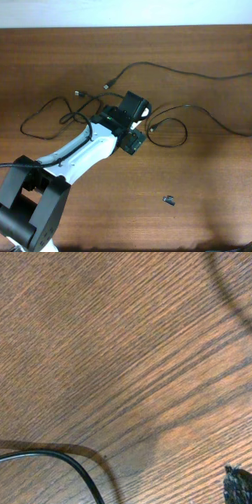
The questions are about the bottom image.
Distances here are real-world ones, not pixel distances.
How far is point (249, 274) to point (30, 489)? Roughly 0.149 meters.
If I drew a straight line from point (219, 303) to point (56, 493), how long would it be? Roughly 0.123 meters.
i need the depth for point (249, 274) Roughly 0.122 meters.
the depth at point (113, 317)? Roughly 0.134 meters.
What distance is there between point (224, 416) and point (30, 272)? Roughly 0.116 meters.
Tell me if point (219, 303) is nearer to the camera than 0.25 meters. Write 1 for yes and 0 for no. 1
